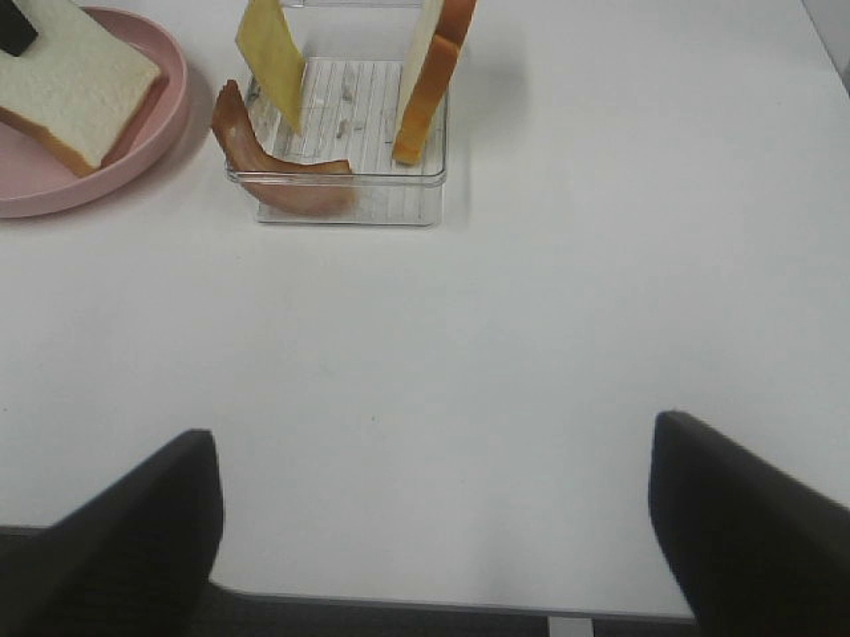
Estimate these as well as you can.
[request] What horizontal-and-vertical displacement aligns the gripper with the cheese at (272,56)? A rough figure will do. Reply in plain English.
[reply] Correction is 0.10m to the left and 0.06m up.
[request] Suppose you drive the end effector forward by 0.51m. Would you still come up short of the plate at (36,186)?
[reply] No.
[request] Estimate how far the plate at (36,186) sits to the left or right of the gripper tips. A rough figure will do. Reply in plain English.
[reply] Maybe 0.25m to the left.
